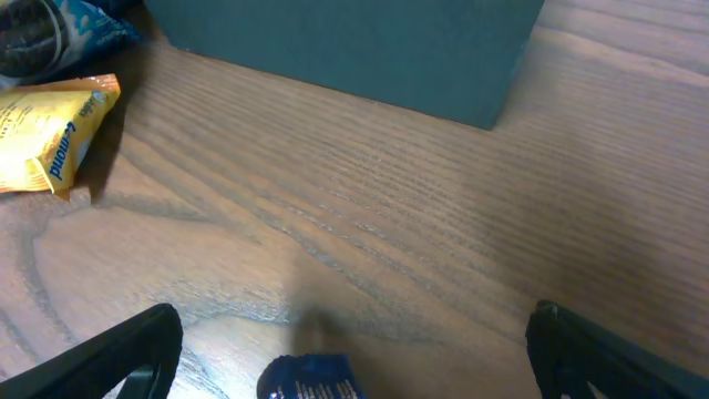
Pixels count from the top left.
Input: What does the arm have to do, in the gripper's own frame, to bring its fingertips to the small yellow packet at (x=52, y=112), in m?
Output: left: 0.148 m, up: 0.037 m, forward: 0.104 m
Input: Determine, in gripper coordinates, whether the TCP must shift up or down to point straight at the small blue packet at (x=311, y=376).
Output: down
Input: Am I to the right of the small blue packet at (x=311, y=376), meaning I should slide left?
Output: yes
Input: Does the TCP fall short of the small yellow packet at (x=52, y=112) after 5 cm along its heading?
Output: yes
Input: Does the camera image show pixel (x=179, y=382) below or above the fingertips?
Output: below
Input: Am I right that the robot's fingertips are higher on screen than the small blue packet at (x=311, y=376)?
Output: yes
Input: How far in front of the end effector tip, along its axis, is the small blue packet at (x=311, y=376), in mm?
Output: approx. 11 mm
